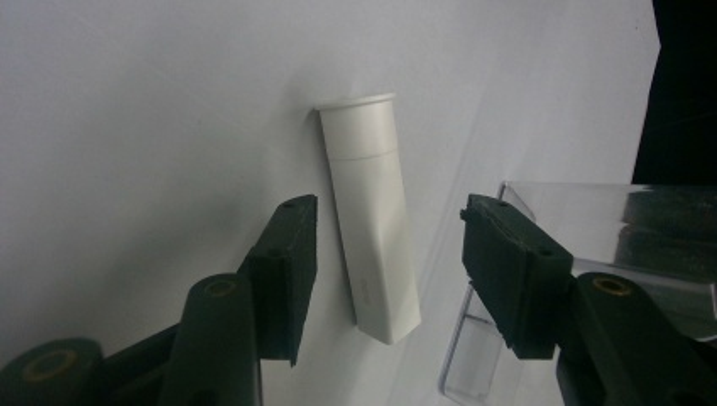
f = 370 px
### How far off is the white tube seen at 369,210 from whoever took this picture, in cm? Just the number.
12.1

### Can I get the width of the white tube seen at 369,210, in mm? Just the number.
24

